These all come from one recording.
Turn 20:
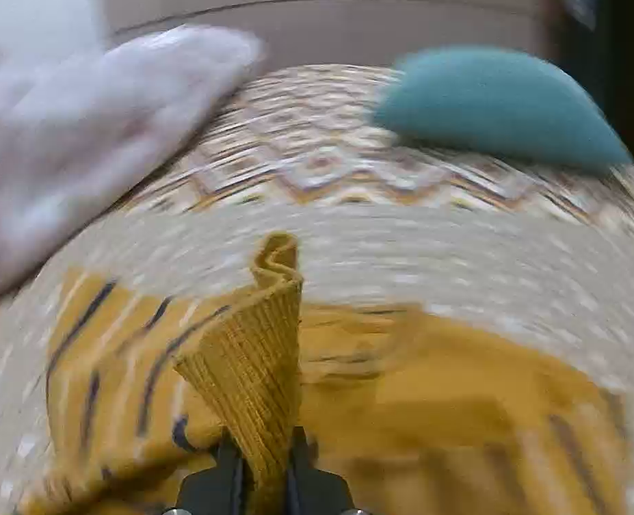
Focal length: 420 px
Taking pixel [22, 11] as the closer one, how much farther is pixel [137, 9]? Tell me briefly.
The gap is 0.50 meters.
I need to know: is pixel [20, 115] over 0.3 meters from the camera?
yes
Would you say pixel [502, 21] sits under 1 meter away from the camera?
no
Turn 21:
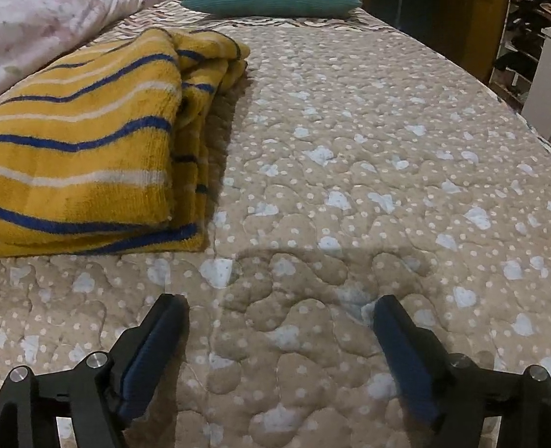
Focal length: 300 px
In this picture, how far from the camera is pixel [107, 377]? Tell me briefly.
Looks like 0.07 meters.
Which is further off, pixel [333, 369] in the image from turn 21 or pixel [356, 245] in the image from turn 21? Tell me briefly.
I'd go with pixel [356, 245] in the image from turn 21.
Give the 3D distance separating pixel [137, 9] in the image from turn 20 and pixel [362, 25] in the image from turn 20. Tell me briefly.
~1.14 meters
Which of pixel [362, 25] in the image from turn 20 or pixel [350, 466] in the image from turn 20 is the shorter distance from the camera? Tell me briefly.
Pixel [350, 466] in the image from turn 20, I think.
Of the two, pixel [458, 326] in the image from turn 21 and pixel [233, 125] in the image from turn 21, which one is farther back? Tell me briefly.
Pixel [233, 125] in the image from turn 21 is further.
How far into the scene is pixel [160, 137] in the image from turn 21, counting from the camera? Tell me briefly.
It's about 0.12 meters away.
